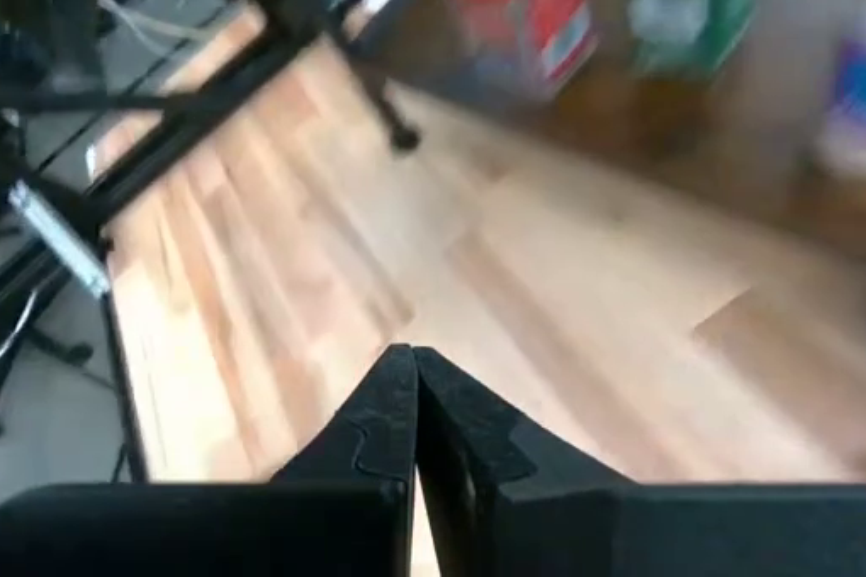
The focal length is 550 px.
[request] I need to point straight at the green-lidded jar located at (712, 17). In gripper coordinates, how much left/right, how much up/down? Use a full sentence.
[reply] The sideways and vertical offset from the gripper's axis to the green-lidded jar located at (712, 17) is 16.1 centimeters to the right and 8.0 centimeters up.
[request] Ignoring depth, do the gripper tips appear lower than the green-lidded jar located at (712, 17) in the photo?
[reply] Yes.
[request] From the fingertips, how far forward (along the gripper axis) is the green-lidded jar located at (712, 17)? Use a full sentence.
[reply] The remaining forward travel before the fingers are even with the green-lidded jar located at (712, 17) is 20.2 centimeters.
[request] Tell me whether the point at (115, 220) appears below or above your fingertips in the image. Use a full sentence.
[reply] The point at (115, 220) appears above the fingertips in the image.
